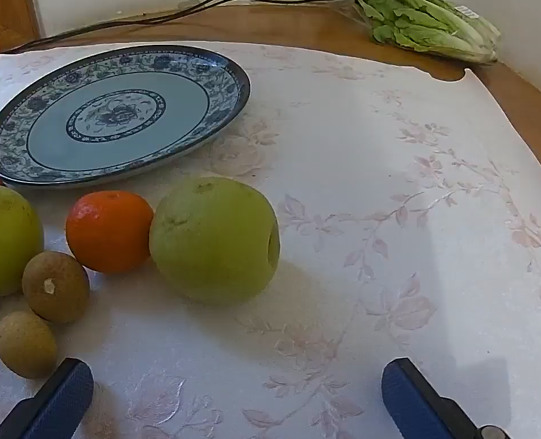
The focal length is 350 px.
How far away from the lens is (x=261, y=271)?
0.356 ft

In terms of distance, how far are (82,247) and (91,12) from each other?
1.637 ft

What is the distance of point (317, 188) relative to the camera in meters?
0.18

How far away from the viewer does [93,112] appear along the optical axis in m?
0.21

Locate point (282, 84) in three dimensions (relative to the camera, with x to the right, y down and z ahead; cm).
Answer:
(1.1, -10.4, 25.6)

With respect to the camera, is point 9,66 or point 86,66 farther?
point 9,66

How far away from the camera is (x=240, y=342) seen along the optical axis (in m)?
0.12

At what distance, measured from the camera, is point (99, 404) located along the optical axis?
0.10m

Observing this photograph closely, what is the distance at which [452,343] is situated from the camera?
0.12 m

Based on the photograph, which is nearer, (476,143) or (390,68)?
(476,143)

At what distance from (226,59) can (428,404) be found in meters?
0.24

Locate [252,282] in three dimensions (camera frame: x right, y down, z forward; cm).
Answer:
(-0.6, 2.0, 10.8)

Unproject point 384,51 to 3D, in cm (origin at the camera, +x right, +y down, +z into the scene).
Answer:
(13.9, -20.3, 37.0)

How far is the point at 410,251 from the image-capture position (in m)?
0.15

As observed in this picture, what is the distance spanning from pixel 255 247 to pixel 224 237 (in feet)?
0.03

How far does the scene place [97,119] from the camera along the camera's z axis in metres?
0.20

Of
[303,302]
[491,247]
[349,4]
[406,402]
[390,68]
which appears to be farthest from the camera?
[349,4]

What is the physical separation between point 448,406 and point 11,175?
21.5 cm

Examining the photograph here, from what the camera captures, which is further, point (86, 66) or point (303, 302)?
point (86, 66)

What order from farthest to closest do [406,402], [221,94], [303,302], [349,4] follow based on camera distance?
[349,4] > [221,94] > [303,302] > [406,402]

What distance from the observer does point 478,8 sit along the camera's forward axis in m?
0.51

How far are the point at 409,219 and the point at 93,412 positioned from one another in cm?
16.1

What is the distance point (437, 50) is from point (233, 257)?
42.5cm
